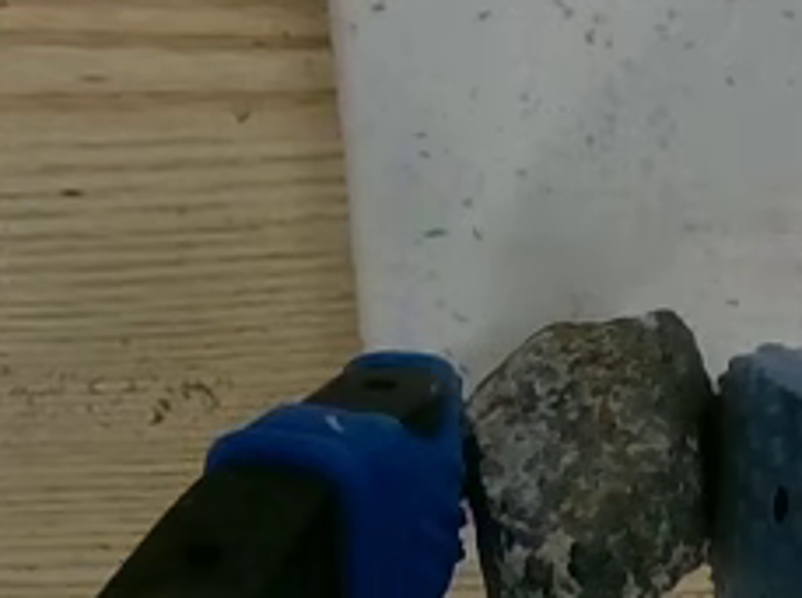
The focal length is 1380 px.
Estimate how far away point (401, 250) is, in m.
0.121
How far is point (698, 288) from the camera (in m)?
0.123
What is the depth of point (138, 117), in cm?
12.7
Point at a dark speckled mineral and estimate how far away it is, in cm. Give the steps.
Position in the image: (586, 431)
Edge pixels: (475, 510), (706, 472)
Span in pixels = sqrt((706 - 475)^2 + (510 - 472)^2) = 234 px
Real span ≈ 2.3 cm
Depth = focal length * real span / span in pixels = 1380 * 2.3 / 234 = 13.6 cm
